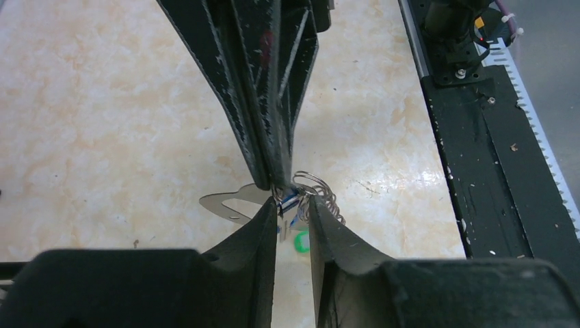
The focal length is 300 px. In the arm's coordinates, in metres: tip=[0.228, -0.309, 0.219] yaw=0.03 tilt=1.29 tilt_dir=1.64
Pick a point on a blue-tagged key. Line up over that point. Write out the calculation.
Blue-tagged key: pixel (290, 199)
Going straight down, the gripper lands at: (294, 202)
Offset right in the picture ≈ -0.001 m
Offset up in the picture ≈ -0.001 m
Picture right, in the arm's axes = (cos(yaw), sin(yaw)) = (cos(0.03), sin(0.03)) = (1.000, 0.030)
Picture up, in the arm's axes = (-sin(yaw), cos(yaw)) = (-0.030, 1.000)
Move = offset right · picture right + offset up · picture up = -0.001 · (1.000, 0.030) + (-0.001) · (-0.030, 1.000) = (-0.001, -0.001) m
Target = tip + move = (0.228, -0.309) + (-0.001, -0.001) = (0.227, -0.310) m
Distance to move = √((-0.001)² + (-0.001)²) = 0.001 m
Lined up already (within 0.02 m)? 0.001 < 0.02, so yes
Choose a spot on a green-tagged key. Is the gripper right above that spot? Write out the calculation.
Green-tagged key: pixel (301, 241)
Going straight down, the gripper lands at: (294, 202)
Offset right in the picture ≈ -0.017 m (measured in the arm's xy plane; from this camera angle, the point appears right of the landing spot)
Offset up in the picture ≈ 0.014 m (measured in the arm's xy plane; from this camera angle, the point appears below the landing spot)
Picture right, in the arm's axes = (cos(yaw), sin(yaw)) = (cos(0.03), sin(0.03)) = (1.000, 0.030)
Picture up, in the arm's axes = (-sin(yaw), cos(yaw)) = (-0.030, 1.000)
Move = offset right · picture right + offset up · picture up = -0.017 · (1.000, 0.030) + 0.014 · (-0.030, 1.000) = (-0.017, 0.013) m
Target = tip + move = (0.228, -0.309) + (-0.017, 0.013) = (0.211, -0.296) m
Distance to move = √((-0.017)² + 0.013²) = 0.021 m
Lined up (within 0.02 m)? 0.021 ≥ 0.02, so no
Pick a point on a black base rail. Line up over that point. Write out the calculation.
Black base rail: pixel (479, 137)
Going straight down, the gripper lands at: (294, 202)
Offset right in the picture ≈ 0.211 m
Offset up in the picture ≈ 0.141 m
Picture right, in the arm's axes = (cos(yaw), sin(yaw)) = (cos(0.03), sin(0.03)) = (1.000, 0.030)
Picture up, in the arm's axes = (-sin(yaw), cos(yaw)) = (-0.030, 1.000)
Move = offset right · picture right + offset up · picture up = 0.211 · (1.000, 0.030) + 0.141 · (-0.030, 1.000) = (0.207, 0.147) m
Target = tip + move = (0.228, -0.309) + (0.207, 0.147) = (0.435, -0.162) m
Distance to move = √(0.207² + 0.147²) = 0.254 m
Lined up already (within 0.02 m)? 0.254 ≥ 0.02, so no
